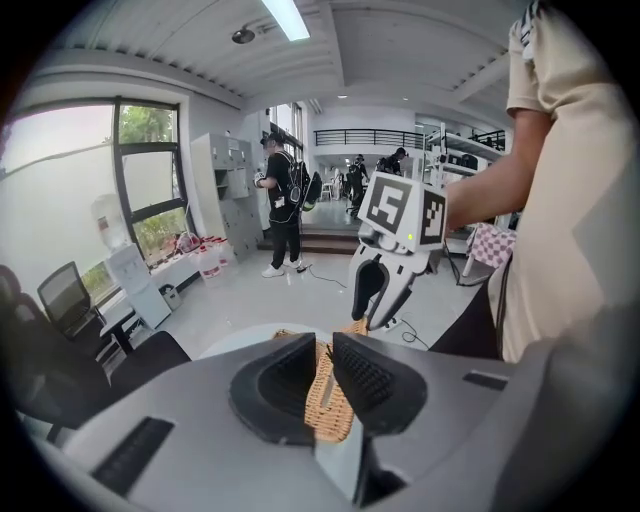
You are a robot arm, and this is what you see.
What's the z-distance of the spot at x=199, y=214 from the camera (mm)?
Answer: 1789
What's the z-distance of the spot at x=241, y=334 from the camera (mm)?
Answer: 409
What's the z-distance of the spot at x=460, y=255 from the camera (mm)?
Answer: 2196
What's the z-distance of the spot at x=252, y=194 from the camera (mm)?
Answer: 2149
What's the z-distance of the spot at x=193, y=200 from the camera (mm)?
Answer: 1704
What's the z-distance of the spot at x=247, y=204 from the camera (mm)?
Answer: 2219
